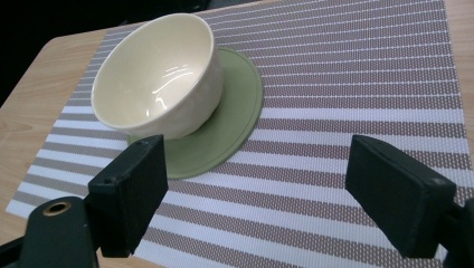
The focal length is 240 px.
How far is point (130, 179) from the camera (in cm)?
6.8
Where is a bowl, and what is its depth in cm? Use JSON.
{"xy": [159, 84], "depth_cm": 27.3}
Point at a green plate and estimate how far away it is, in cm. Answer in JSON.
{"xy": [196, 153], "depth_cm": 22.8}
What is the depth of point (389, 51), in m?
0.21
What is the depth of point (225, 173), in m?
0.21
